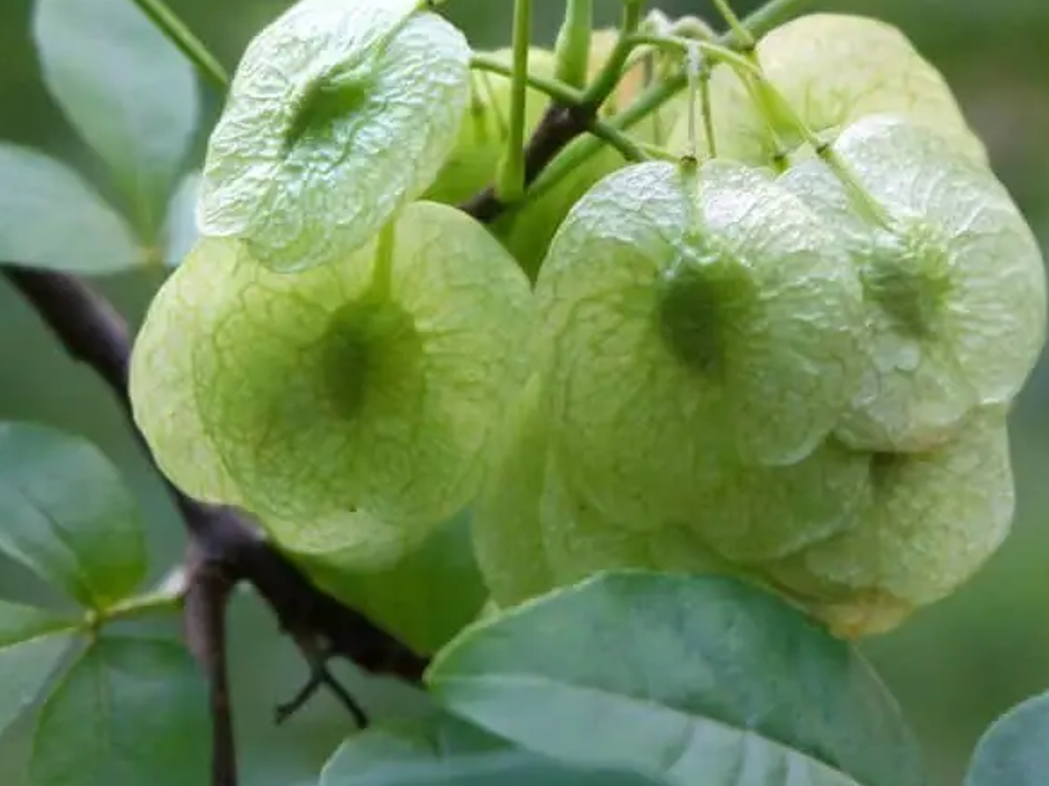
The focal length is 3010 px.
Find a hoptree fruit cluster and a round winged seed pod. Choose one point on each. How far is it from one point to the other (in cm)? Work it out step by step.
Hoptree fruit cluster: pixel (604, 318), depth ≈ 15.9 cm
Round winged seed pod: pixel (336, 384), depth ≈ 16.3 cm
Gap in the image plane ≈ 1.5 cm
Depth gap = 16.3 - 15.9 = 0.4 cm
Straight-line distance = √(gap in the image plane² + depth gap²) = √(1.5² + 0.4²) = 1.6 cm
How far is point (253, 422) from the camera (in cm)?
16.3
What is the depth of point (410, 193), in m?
0.157
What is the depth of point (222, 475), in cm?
16.7
